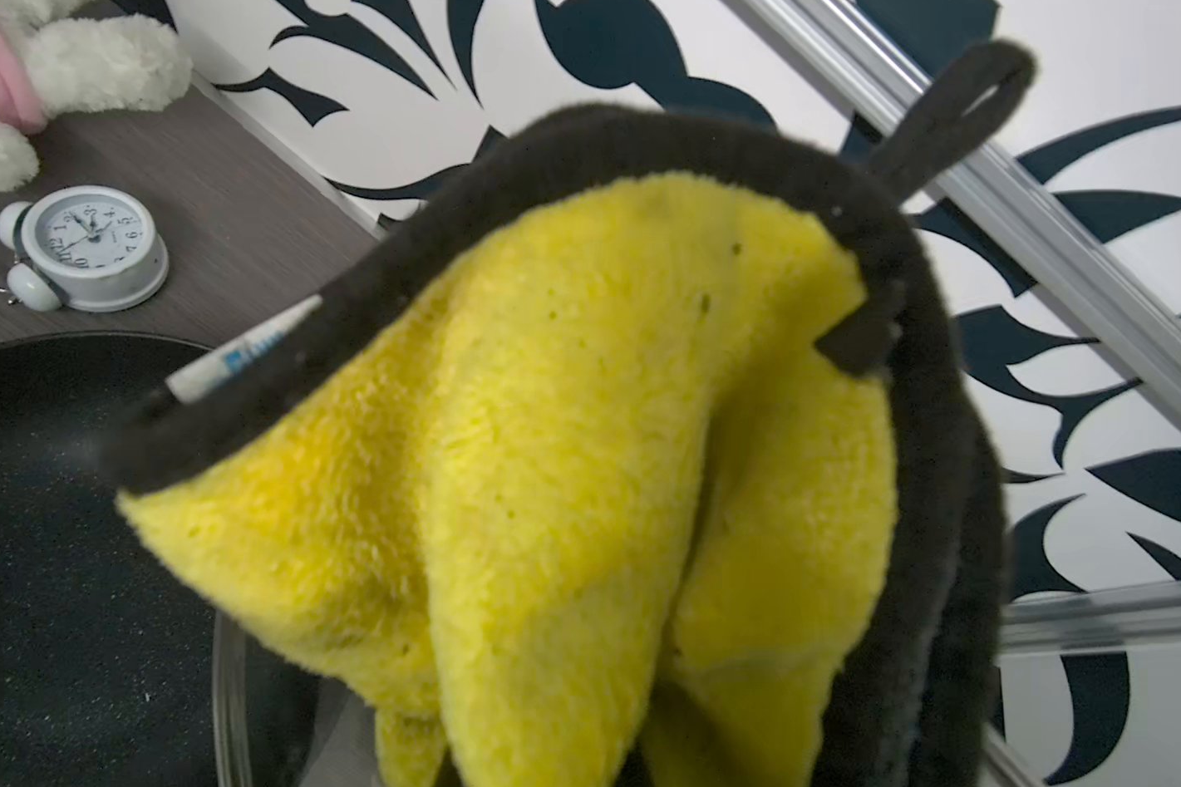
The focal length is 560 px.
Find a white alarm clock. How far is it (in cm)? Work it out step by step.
Position in the image: (87, 248)
Edge pixels: (70, 187), (95, 312)
Span in pixels = sqrt((95 - 70)^2 + (312 - 187)^2) = 127 px
Real span ≈ 9.3 cm
Depth = focal length * real span / span in pixels = 560 * 9.3 / 127 = 41.0 cm
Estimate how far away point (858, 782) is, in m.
0.066
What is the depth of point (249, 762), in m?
0.078
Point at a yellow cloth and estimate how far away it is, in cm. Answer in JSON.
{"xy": [558, 528], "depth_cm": 6.7}
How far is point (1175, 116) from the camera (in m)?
0.305
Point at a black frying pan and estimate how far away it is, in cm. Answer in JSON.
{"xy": [4, 646], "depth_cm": 34.0}
